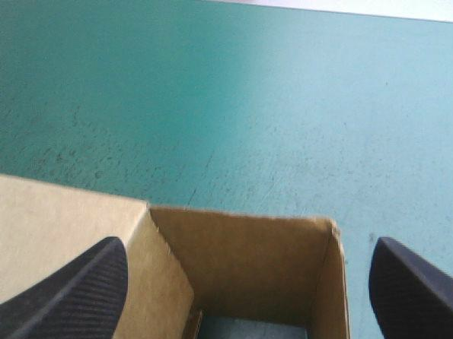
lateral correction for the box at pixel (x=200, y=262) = Left.
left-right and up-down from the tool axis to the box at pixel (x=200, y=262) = 32 mm left / 89 mm down.
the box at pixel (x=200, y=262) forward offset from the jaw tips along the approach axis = 126 mm.
